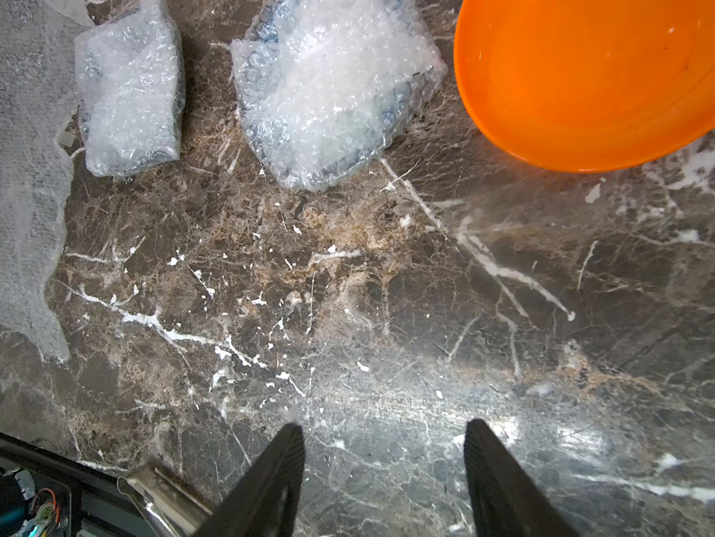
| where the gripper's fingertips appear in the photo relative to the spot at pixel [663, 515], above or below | Above. |
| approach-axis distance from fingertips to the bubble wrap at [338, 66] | 16.3 cm. |
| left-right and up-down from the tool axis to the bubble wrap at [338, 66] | Left 3.0 cm, up 10.9 cm. |
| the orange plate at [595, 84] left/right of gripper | Right. |
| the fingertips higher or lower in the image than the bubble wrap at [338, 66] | Lower. |
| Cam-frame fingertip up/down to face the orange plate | Up. |
